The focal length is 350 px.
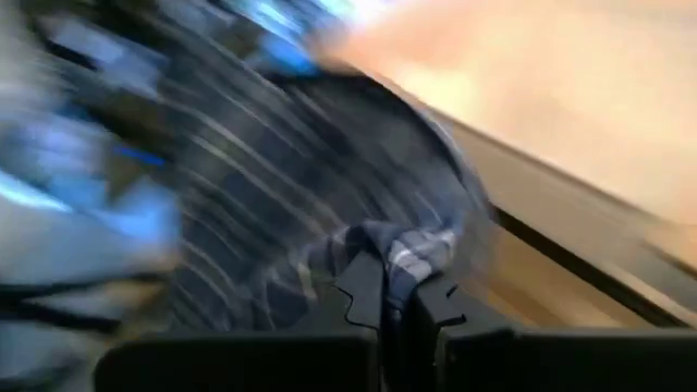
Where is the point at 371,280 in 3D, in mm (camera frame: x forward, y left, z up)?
(78, -4, -18)

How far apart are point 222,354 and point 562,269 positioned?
1.925 ft

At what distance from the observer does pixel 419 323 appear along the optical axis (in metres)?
0.070

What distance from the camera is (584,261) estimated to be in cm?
50.5

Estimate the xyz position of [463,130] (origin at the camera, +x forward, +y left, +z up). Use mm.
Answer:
(492, -153, 94)

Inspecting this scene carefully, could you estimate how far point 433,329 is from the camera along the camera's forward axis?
62mm

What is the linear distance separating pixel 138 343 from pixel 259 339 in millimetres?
12

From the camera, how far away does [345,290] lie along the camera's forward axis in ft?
0.240

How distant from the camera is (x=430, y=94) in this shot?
53.4 cm

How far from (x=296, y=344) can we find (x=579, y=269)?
58.0 centimetres

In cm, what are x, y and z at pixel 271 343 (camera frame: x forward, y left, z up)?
(3.5, 0.8, -1.4)

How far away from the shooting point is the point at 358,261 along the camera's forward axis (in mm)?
88

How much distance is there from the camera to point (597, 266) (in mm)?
487

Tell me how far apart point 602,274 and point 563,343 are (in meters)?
0.566

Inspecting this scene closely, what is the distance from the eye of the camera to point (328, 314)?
64 millimetres

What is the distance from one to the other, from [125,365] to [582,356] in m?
0.045

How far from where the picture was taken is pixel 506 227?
58.3 centimetres
